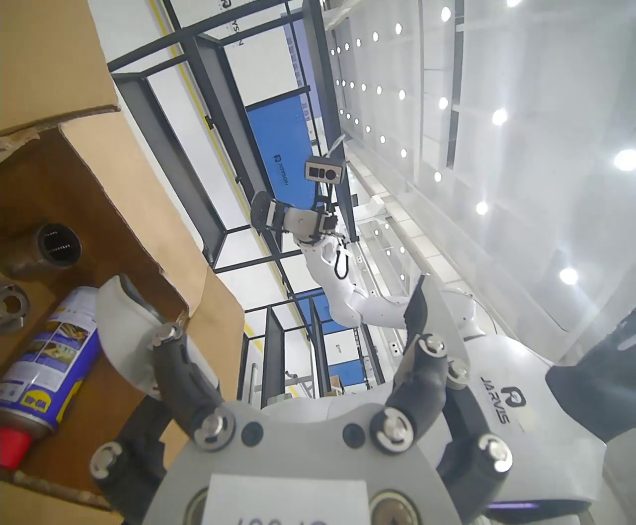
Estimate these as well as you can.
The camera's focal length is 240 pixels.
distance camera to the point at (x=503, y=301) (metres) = 4.40
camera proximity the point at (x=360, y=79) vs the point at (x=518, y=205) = point at (x=518, y=205)
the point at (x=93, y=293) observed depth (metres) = 0.27
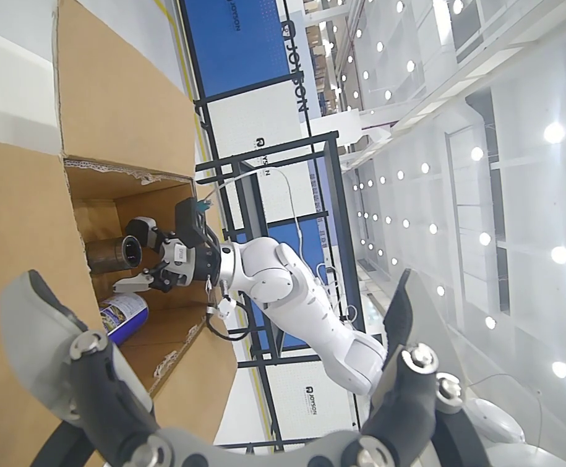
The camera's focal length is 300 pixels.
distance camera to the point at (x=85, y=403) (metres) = 0.07
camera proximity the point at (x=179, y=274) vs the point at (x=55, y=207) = point at (x=55, y=207)
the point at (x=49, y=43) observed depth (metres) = 1.26
